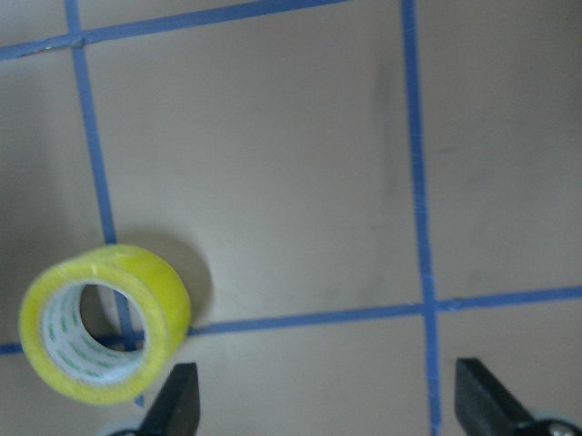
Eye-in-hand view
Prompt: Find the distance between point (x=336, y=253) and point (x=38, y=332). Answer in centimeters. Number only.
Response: 22.9

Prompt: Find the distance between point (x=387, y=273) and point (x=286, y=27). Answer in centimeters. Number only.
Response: 19.8

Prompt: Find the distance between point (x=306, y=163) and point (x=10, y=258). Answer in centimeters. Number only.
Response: 25.9

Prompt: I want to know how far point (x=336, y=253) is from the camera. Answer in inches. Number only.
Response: 12.9

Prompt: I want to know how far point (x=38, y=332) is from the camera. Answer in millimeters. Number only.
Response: 310

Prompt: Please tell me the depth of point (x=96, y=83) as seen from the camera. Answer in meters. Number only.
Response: 0.320

